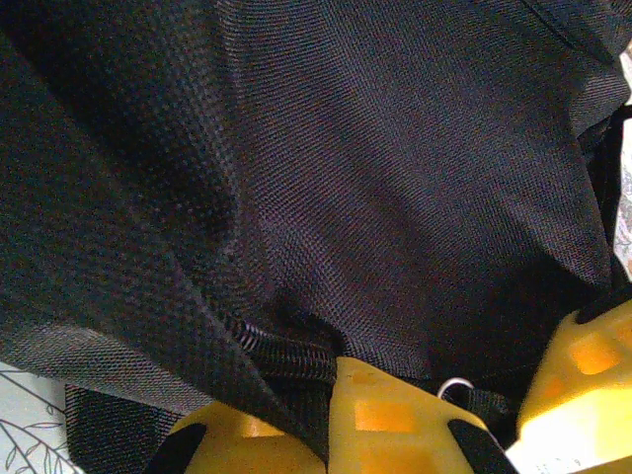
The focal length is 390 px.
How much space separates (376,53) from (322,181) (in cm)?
4.7

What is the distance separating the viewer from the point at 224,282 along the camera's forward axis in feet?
0.263

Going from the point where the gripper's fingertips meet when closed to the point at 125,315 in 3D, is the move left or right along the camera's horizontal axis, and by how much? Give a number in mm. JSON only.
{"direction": "left", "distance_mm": 34}

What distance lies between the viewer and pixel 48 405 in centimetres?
12.0

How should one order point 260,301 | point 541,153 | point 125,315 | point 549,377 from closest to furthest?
point 125,315 → point 260,301 → point 549,377 → point 541,153

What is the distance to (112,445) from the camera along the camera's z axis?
0.116 m

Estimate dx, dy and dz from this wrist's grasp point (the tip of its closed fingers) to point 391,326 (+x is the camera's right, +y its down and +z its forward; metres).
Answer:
(0.018, -0.010, 0.011)

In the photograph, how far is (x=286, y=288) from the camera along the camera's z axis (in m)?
0.093

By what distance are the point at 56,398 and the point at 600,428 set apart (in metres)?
0.160

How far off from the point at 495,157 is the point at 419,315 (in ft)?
0.196

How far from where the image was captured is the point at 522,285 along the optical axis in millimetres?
126

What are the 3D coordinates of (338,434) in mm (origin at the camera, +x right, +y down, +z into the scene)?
(3, 31, 61)

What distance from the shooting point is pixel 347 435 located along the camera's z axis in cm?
6.0

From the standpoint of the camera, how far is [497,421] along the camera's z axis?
4.28 inches

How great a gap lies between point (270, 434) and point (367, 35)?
112 mm

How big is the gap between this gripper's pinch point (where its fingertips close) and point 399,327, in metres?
0.026

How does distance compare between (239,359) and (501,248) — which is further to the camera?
(501,248)

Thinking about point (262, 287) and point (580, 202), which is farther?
point (580, 202)

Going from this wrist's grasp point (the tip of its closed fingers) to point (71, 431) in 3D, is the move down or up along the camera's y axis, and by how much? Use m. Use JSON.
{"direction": "down", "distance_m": 0.026}

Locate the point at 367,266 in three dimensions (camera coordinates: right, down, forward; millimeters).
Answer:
(13, 8, 106)

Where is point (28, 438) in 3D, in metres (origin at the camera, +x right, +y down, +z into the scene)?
(-0.088, 0.061, 0.115)

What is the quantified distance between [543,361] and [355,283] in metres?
0.064

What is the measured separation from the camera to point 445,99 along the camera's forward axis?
4.93 inches

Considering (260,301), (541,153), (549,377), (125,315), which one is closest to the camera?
(125,315)

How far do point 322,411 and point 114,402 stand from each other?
8.1 cm

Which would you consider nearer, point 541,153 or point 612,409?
point 612,409

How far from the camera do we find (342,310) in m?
0.097
